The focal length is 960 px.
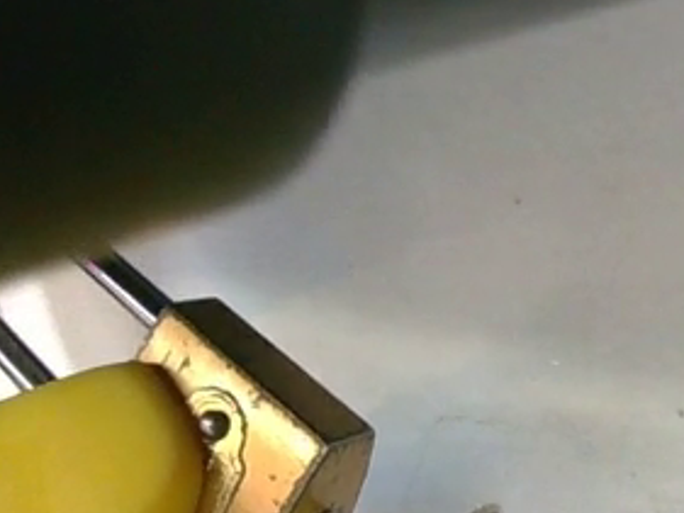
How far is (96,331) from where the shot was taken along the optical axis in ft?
1.198

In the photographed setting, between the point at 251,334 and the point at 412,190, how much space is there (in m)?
0.056

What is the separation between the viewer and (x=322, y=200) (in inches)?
7.13

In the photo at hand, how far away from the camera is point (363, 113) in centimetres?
15.8

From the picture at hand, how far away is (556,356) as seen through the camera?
0.137 meters

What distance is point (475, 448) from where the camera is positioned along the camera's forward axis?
0.545 feet

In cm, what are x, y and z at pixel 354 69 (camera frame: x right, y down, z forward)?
(0.2, -3.0, 15.7)

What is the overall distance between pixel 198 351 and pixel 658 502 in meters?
0.070

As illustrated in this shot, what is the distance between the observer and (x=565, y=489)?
147 millimetres

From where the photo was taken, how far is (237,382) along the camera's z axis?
9.8 centimetres

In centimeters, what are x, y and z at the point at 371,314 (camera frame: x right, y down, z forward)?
(0.6, 1.1, 18.1)

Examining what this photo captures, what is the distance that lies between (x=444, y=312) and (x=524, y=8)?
58 mm

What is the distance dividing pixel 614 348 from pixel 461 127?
1.52 inches

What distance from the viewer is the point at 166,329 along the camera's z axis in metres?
0.104

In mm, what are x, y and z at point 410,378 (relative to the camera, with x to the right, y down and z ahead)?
(13, 23, 177)

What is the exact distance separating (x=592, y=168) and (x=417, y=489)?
0.311 ft

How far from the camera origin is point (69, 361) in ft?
1.394

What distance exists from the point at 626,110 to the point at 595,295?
0.028m
